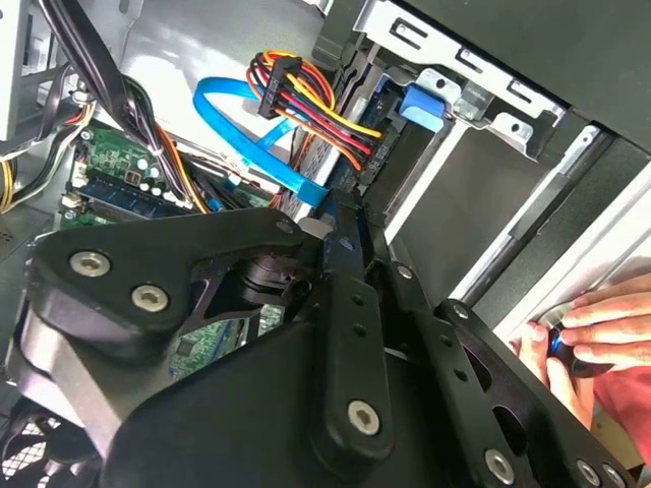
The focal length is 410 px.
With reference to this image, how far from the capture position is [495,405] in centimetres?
9.9

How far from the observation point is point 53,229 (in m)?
0.331

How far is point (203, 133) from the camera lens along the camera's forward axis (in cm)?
31.3

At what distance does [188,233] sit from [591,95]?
0.140 metres

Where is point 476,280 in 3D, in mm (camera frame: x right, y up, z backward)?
(69, -17, -183)

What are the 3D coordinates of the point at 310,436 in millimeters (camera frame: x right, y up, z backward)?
(-2, -30, -62)

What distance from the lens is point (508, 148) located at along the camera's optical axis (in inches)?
8.50

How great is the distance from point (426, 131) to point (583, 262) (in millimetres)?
321

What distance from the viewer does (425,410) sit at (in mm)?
79

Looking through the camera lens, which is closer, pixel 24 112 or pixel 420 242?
pixel 24 112

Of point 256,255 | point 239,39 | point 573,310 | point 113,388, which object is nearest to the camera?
point 113,388

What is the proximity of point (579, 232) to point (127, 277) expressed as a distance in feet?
0.550

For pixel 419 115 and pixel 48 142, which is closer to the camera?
pixel 419 115

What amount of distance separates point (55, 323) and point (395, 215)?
14.0cm

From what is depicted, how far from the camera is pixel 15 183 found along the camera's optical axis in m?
0.309

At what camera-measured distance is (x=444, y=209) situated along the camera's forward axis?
0.876ft

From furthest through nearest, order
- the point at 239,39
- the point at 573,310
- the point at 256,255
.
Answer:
the point at 573,310, the point at 239,39, the point at 256,255

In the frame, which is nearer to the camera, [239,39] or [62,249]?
[62,249]

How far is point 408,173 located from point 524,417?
0.106 m

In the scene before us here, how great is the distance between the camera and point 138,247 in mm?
78

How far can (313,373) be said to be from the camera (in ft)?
0.243

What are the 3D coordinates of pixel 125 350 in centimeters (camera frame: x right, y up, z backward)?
(-3.2, -1.8, -6.6)

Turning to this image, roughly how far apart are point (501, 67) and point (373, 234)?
0.233ft
